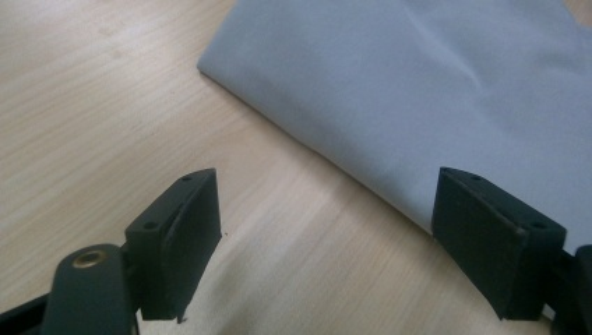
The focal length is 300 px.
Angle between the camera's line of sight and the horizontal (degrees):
58
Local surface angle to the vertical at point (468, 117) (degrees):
76
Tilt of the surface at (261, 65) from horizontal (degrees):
41
